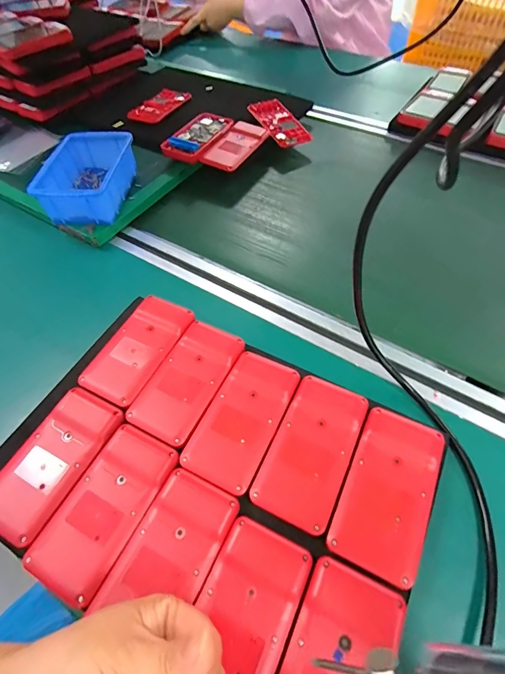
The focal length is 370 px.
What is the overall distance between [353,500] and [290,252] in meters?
0.311

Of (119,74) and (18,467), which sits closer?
(18,467)

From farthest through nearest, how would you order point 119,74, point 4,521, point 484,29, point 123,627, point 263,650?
1. point 484,29
2. point 119,74
3. point 4,521
4. point 263,650
5. point 123,627

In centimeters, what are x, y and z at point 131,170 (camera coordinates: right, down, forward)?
(-17.5, -24.2, 53.3)

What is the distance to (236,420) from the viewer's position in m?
0.319

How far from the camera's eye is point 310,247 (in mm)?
488

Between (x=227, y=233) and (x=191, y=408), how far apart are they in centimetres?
27.1

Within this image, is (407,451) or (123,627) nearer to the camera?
(123,627)

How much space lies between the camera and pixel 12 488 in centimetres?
29.6

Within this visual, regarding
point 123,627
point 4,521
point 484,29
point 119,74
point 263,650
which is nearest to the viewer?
point 123,627

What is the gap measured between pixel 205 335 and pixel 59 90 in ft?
1.966

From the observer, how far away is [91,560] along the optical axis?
263 mm

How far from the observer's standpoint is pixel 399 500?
0.274 meters

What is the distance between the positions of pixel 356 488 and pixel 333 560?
0.174ft

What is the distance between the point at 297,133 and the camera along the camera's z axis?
601 millimetres

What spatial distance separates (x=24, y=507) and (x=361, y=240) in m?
0.325

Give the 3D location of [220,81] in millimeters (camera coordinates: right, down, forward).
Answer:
(-64, -503, 722)

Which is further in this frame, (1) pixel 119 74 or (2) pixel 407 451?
(1) pixel 119 74

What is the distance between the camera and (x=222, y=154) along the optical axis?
1.833ft

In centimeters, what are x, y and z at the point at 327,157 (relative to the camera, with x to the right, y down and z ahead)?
(12.5, -29.8, 60.9)

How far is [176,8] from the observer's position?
1.026m

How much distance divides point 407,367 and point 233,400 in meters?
0.176

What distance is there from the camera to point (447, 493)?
298mm
